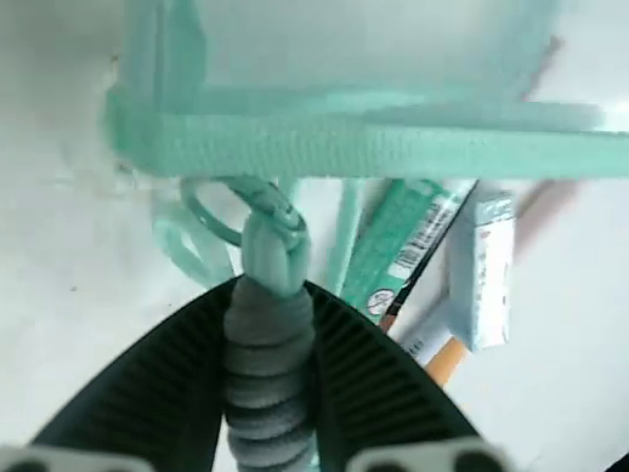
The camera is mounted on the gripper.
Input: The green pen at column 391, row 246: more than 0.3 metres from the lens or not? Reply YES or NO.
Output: NO
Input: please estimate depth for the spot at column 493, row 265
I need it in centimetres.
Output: Maybe 19.9 centimetres.
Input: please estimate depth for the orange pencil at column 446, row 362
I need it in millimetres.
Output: About 227 millimetres from the camera.
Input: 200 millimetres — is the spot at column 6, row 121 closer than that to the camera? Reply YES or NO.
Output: YES
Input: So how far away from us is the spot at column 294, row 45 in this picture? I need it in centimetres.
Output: Maybe 12.9 centimetres.
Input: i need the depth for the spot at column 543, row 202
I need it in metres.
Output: 0.222 metres from the camera.
